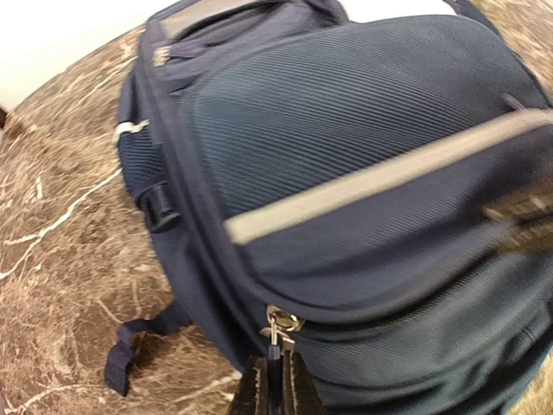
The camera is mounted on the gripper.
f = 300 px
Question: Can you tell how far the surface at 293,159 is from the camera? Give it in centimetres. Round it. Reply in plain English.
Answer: The camera is separated from the surface at 293,159 by 12 centimetres.

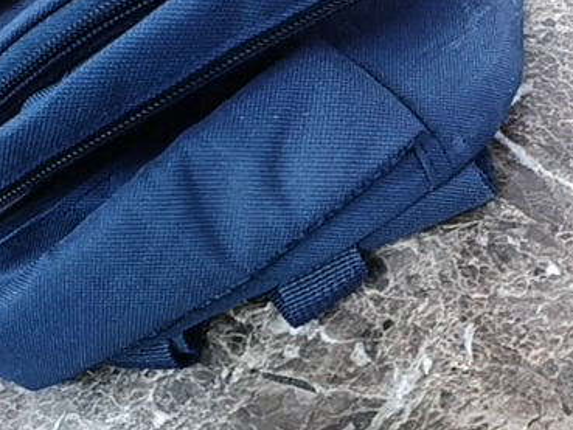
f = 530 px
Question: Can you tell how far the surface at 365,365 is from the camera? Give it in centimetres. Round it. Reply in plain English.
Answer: The camera is separated from the surface at 365,365 by 14 centimetres.

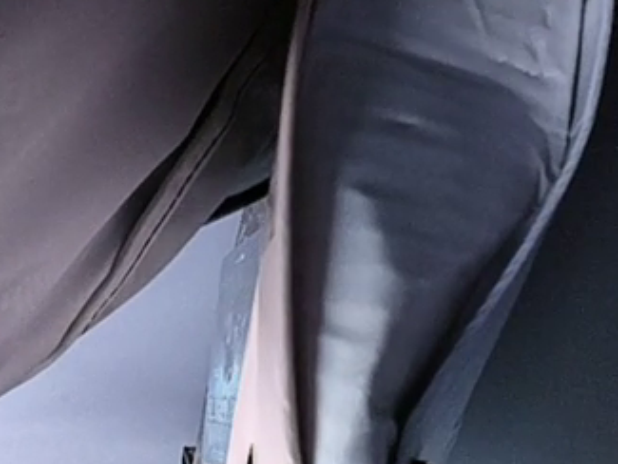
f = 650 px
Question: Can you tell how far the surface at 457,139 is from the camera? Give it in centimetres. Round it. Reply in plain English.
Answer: The camera is separated from the surface at 457,139 by 7 centimetres.

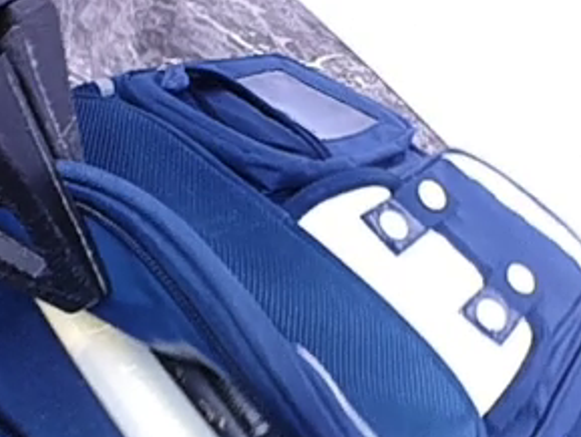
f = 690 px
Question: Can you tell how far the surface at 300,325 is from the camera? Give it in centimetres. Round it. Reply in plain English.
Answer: The camera is separated from the surface at 300,325 by 24 centimetres.

